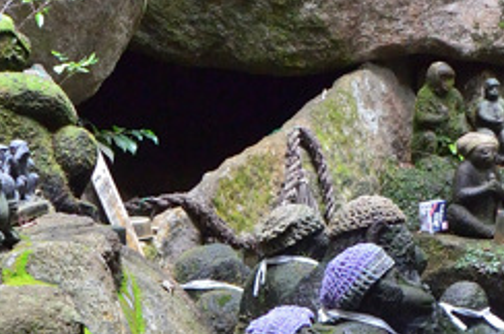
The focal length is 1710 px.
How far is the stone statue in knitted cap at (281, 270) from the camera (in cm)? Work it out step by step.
Edges: (313, 207), (237, 333)
Actual size ≈ 45.7 cm
Apparent size = √((313 − 237)² + (333 − 207)²) = 147 px
Distance from the camera = focal length × actual size / apparent size = 1710 × 45.7 / 147 = 531.6 cm
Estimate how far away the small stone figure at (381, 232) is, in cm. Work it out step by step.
Edges: (328, 254), (423, 254)
Actual size ≈ 27.5 cm
Apparent size = 423 − 328 = 95 px
Distance from the camera = focal length × actual size / apparent size = 1710 × 27.5 / 95 = 495.0 cm
